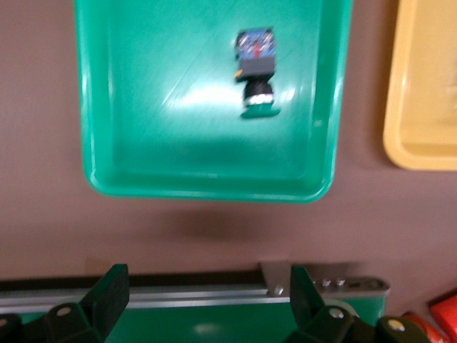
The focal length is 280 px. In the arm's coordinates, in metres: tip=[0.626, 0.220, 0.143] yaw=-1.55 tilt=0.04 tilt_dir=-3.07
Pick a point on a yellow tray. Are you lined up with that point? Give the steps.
Yellow tray: pixel (421, 116)
Going straight down, the gripper lands at: (219, 206)
Gap right in the image ≈ 0.218 m
Gap up in the image ≈ 0.095 m
Image right, in the arm's axes = (cos(yaw), sin(yaw)) = (cos(-1.55), sin(-1.55)) = (0.021, -1.000)
Image up, in the arm's axes = (-sin(yaw), cos(yaw)) = (1.000, 0.021)
Move = gap right × image right + gap up × image up = 0.218 × (0.021, -1.000) + 0.095 × (1.000, 0.021) = (0.100, -0.216) m
Goal = tip + move = (0.626, 0.220) + (0.100, -0.216) = (0.726, 0.004) m
Length of the move = √(0.100² + (-0.216)²) = 0.238 m
Lined up (within 0.02 m)? 0.238 ≥ 0.02, so no
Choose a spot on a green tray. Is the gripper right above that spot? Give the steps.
Green tray: pixel (167, 133)
Going straight down, the gripper lands at: (219, 206)
Gap right in the image ≈ -0.053 m
Gap up in the image ≈ 0.080 m
Image right, in the arm's axes = (cos(yaw), sin(yaw)) = (cos(-1.55), sin(-1.55)) = (0.021, -1.000)
Image up, in the arm's axes = (-sin(yaw), cos(yaw)) = (1.000, 0.021)
Move = gap right × image right + gap up × image up = -0.053 × (0.021, -1.000) + 0.080 × (1.000, 0.021) = (0.079, 0.055) m
Goal = tip + move = (0.626, 0.220) + (0.079, 0.055) = (0.705, 0.275) m
Length of the move = √(0.079² + 0.055²) = 0.096 m
Lined up (within 0.02 m)? 0.096 ≥ 0.02, so no
